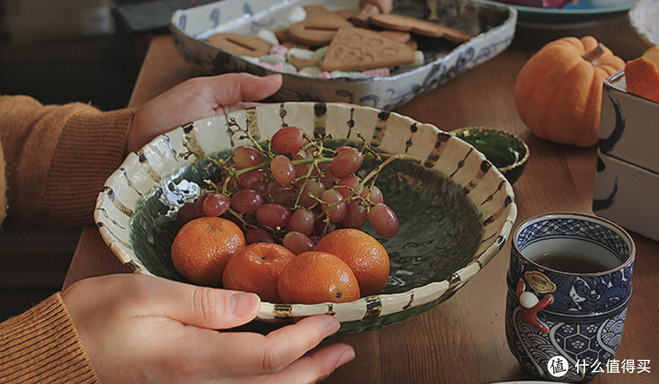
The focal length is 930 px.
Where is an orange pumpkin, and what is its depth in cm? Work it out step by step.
Position in the image: (564, 90)
Endpoints: (543, 137), (589, 36)
Size in pixels = sqrt((589 - 543)^2 + (137 - 36)^2) = 111 px
True size: about 9.5 cm
Distance from the camera = focal length * true size / size in pixels = 930 * 9.5 / 111 = 79.6 cm
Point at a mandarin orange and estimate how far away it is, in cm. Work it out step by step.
Position in the image: (317, 280)
Endpoints: (279, 278), (357, 281)
Size in pixels = sqrt((357 - 279)^2 + (281 - 278)^2) = 78 px
True size: about 4.6 cm
Distance from the camera = focal length * true size / size in pixels = 930 * 4.6 / 78 = 54.8 cm
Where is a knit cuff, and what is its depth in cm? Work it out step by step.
Position in the image: (85, 163)
Endpoints: (57, 219), (115, 111)
Size in pixels = sqrt((115 - 57)^2 + (219 - 111)^2) = 123 px
True size: about 9.9 cm
Distance from the camera = focal length * true size / size in pixels = 930 * 9.9 / 123 = 74.9 cm
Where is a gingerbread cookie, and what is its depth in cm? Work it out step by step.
Position in the image: (418, 26)
Endpoints: (371, 17), (471, 37)
Size in pixels = sqrt((471 - 371)^2 + (37 - 17)^2) = 102 px
True size: about 10.8 cm
Distance from the camera = focal length * true size / size in pixels = 930 * 10.8 / 102 = 98.5 cm
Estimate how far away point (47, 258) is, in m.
0.88
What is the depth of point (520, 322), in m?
0.55
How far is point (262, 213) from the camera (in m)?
0.62
